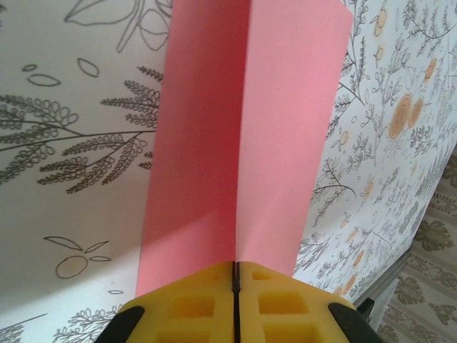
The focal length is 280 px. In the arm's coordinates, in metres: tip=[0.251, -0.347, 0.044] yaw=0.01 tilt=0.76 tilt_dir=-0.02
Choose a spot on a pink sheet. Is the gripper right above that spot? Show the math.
Pink sheet: pixel (227, 200)
Where the gripper would land: (189, 236)
Gap right in the image ≈ 0.019 m
Gap up in the image ≈ 0.009 m
Image right, in the arm's axes = (cos(yaw), sin(yaw)) = (cos(0.01), sin(0.01)) = (1.000, 0.010)
Image up, in the arm's axes = (-sin(yaw), cos(yaw)) = (-0.010, 1.000)
Move = gap right * image right + gap up * image up = 0.019 * (1.000, 0.010) + 0.009 * (-0.010, 1.000) = (0.019, 0.009) m
Goal = tip + move = (0.251, -0.347) + (0.019, 0.009) = (0.270, -0.338) m
Length of the move = sqrt(0.019^2 + 0.009^2) = 0.021 m
Lined up (within 0.02 m)? 0.021 >= 0.02, so no
